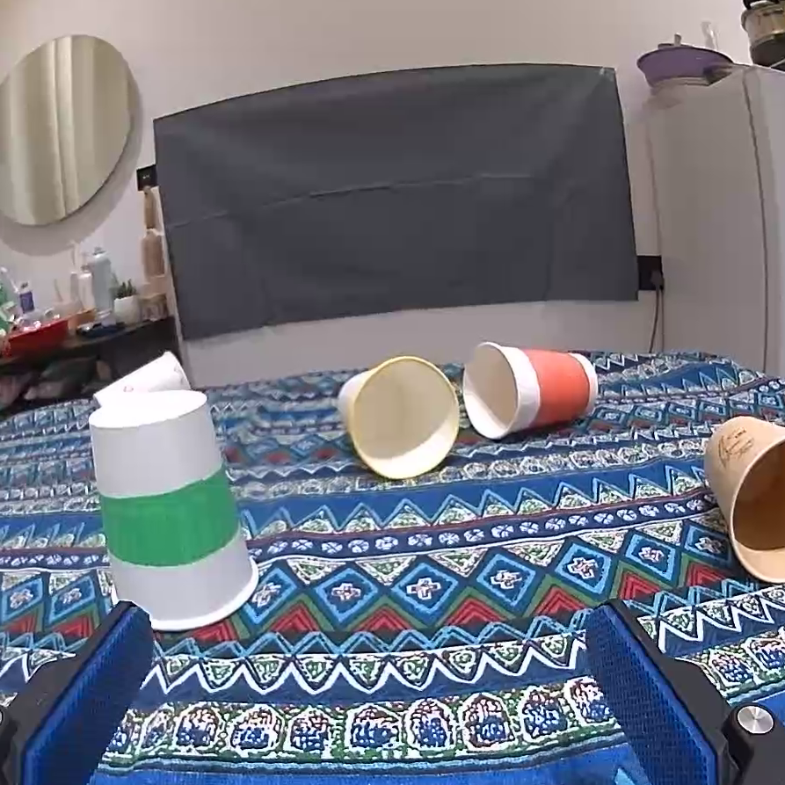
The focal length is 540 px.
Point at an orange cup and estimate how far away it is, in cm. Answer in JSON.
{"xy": [512, 390], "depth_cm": 38.2}
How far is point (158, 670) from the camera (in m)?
0.19
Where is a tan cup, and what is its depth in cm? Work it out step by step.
Pixel: (400, 414)
Edges: (352, 440), (455, 393)
Apparent size = √((455 - 352)² + (440 - 393)²) = 113 px
Physical size ≈ 7.5 cm
Depth = focal length · physical size / apparent size = 540 · 7.5 / 113 = 35.8 cm
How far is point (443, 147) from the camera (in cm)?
110.7
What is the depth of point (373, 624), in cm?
21.2
